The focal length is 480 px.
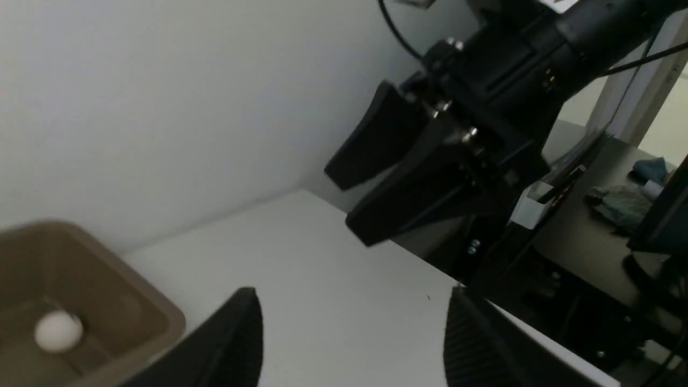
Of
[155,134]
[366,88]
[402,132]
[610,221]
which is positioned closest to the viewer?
[402,132]

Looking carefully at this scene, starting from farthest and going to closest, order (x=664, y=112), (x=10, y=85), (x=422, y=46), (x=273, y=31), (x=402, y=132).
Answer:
(x=664, y=112), (x=422, y=46), (x=273, y=31), (x=10, y=85), (x=402, y=132)

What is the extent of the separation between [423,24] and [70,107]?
720mm

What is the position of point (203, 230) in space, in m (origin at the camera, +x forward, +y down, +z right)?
(0.733, 0.047, -0.213)

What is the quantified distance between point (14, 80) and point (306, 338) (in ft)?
1.34

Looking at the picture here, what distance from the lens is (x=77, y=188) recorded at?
1.750ft

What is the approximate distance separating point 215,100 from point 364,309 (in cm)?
34.9

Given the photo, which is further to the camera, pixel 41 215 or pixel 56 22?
pixel 41 215

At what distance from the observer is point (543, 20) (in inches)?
9.66

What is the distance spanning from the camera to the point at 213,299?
0.61 metres

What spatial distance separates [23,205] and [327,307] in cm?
37.5

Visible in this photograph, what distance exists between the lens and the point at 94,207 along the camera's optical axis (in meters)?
0.56

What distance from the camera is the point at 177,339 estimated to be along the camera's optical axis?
436 mm

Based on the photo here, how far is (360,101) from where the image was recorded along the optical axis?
933 millimetres

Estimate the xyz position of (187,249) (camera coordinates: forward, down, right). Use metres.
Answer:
(0.686, 0.070, -0.223)

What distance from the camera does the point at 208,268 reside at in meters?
0.66

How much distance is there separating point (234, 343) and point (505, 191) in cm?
17.8

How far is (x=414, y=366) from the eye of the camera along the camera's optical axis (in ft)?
2.03

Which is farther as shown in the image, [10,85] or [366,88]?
[366,88]

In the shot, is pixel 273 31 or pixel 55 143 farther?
pixel 273 31

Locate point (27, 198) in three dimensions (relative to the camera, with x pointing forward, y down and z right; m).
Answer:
(0.493, -0.001, -0.322)

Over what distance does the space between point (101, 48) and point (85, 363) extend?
31.2 centimetres

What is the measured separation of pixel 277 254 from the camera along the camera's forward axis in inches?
28.95
